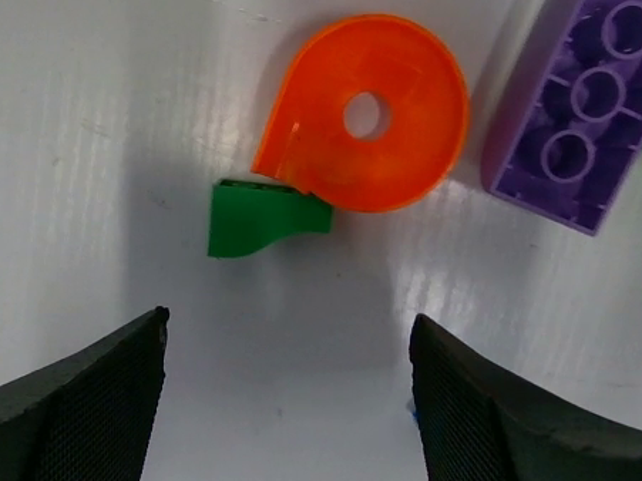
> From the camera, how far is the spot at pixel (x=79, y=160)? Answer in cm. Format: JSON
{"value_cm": 15.4}
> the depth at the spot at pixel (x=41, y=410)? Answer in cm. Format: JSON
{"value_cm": 8.3}
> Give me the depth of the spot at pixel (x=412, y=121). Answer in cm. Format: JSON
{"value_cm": 14.6}
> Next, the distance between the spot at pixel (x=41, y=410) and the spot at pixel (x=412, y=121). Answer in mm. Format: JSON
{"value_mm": 108}
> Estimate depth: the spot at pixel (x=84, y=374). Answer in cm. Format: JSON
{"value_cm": 9.9}
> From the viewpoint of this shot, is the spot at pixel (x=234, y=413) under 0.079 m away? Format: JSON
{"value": false}
